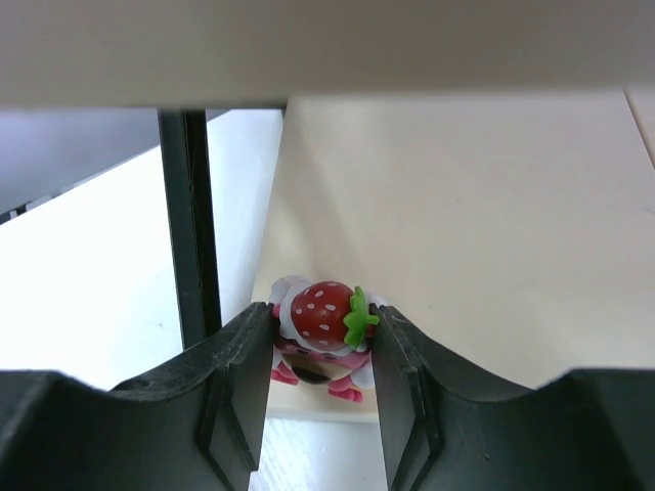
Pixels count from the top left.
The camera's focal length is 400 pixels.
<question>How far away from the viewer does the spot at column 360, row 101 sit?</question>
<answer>Around 27.9 cm.</answer>
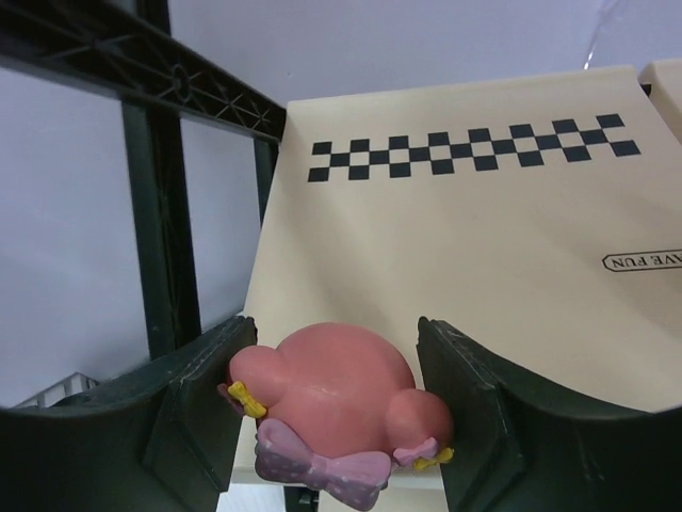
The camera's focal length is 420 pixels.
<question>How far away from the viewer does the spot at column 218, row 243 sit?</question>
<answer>Around 44.3 cm.</answer>
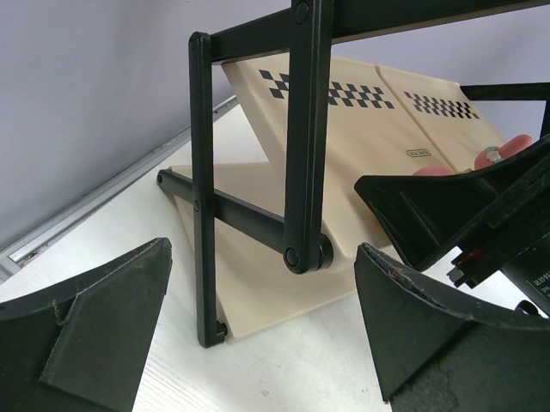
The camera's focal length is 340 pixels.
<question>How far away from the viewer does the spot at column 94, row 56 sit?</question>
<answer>Around 29.4 cm.</answer>
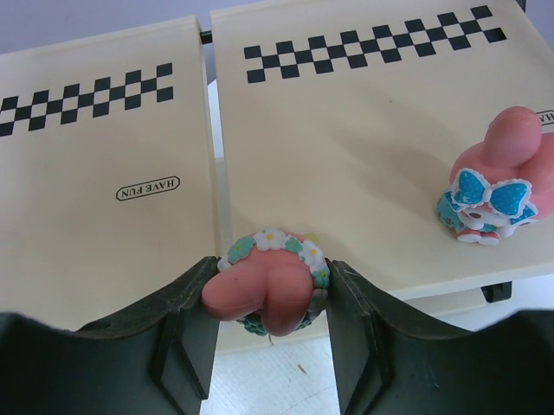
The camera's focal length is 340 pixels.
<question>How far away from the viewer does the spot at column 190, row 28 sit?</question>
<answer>Around 26.7 cm.</answer>
